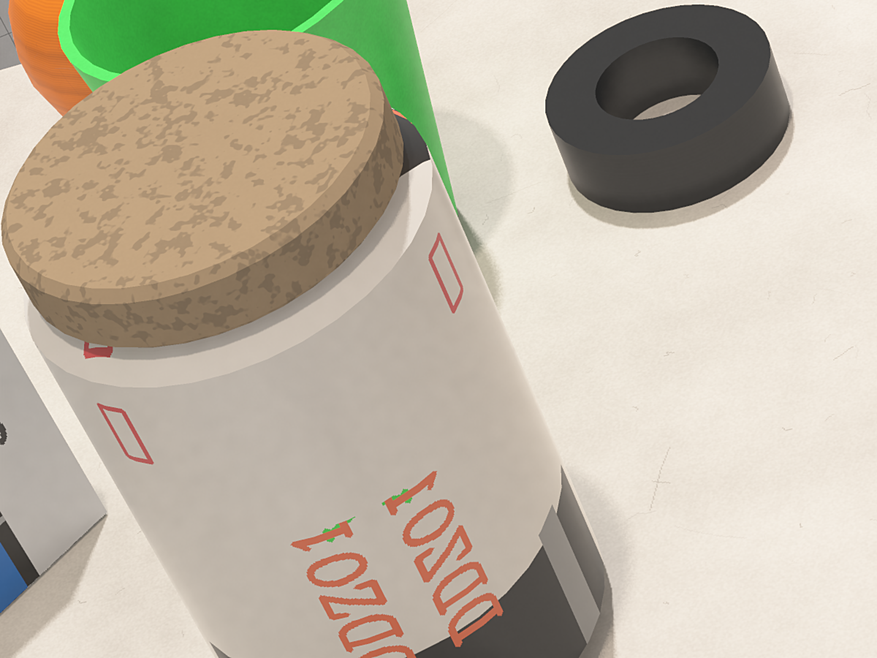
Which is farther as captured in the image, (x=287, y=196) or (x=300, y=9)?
(x=300, y=9)

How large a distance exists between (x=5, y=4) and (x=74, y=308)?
61.8 cm

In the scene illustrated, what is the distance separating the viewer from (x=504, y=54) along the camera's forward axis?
2.577 feet

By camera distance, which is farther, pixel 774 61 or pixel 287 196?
pixel 774 61

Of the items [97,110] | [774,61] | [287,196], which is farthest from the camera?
[774,61]

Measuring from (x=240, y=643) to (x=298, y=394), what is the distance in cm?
7.4

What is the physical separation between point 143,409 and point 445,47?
28.3 centimetres

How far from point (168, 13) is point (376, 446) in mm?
214

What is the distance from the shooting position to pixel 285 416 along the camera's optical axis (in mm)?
534

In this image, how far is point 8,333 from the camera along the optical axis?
2.515 feet

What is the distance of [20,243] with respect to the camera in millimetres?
543

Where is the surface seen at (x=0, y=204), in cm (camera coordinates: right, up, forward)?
(-12.3, 3.5, 81.4)

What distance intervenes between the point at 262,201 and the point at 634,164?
196mm

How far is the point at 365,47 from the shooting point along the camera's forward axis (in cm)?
67.2

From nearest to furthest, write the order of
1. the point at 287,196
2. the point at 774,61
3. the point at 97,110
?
the point at 287,196 < the point at 97,110 < the point at 774,61

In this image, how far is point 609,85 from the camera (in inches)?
28.91

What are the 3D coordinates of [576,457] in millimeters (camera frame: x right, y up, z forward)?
(31, -29, 658)

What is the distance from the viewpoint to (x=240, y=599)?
0.57 meters

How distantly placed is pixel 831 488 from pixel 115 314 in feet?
0.59

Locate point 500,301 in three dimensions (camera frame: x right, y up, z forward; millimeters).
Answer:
(15, 7, 708)

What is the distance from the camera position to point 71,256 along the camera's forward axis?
534 mm

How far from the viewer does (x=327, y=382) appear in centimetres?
53.2
